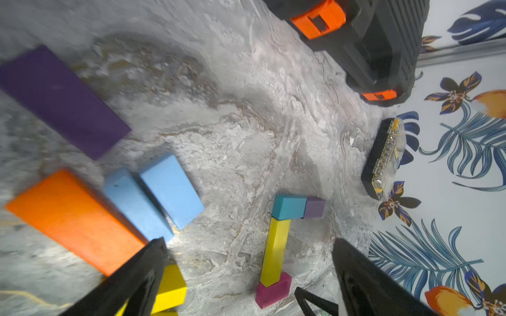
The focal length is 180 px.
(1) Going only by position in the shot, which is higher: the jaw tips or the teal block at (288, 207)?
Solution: The teal block at (288, 207) is higher in the shot.
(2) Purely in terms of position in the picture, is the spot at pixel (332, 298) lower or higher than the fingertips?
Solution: The spot at pixel (332, 298) is lower in the picture.
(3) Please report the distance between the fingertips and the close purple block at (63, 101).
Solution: About 5.2 in from the close purple block at (63, 101).
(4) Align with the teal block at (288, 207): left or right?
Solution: Right, I think.
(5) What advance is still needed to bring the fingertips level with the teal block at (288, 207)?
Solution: That'd be 5.0 in.
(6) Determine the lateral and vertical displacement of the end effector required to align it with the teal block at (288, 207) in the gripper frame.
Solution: In the end effector's frame, pointing the fingers straight at the teal block at (288, 207) calls for a shift of 2.2 in right and 3.7 in down.
